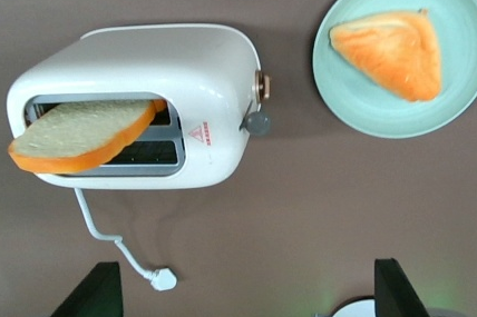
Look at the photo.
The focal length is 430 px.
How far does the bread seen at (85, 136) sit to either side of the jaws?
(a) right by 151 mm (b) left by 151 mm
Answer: b
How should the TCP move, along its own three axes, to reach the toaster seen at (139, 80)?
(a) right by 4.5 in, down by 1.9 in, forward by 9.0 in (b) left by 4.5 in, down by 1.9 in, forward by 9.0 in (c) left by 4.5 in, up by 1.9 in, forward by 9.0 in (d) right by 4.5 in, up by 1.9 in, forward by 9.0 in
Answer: c
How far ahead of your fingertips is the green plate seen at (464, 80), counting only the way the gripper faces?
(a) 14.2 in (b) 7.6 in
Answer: a
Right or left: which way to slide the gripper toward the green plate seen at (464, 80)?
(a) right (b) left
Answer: a
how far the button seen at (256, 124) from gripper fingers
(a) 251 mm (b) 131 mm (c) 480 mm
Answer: a
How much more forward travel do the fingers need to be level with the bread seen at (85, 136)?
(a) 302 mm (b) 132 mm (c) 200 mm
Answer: c
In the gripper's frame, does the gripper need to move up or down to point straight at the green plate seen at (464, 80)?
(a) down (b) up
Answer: b
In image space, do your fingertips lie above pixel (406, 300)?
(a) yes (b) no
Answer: a
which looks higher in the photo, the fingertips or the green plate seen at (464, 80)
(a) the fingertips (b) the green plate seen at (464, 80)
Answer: b
